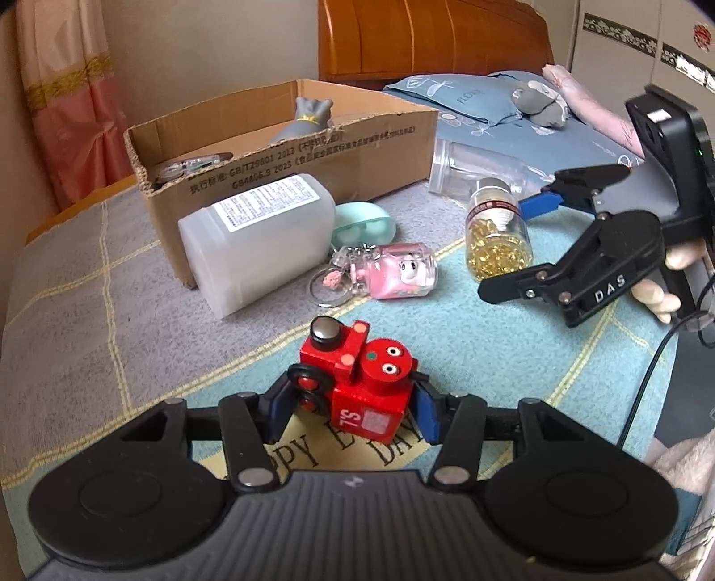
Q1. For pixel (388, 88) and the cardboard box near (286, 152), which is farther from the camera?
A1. pixel (388, 88)

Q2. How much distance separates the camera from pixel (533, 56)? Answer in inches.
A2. 54.6

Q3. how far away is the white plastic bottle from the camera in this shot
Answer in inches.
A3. 6.4

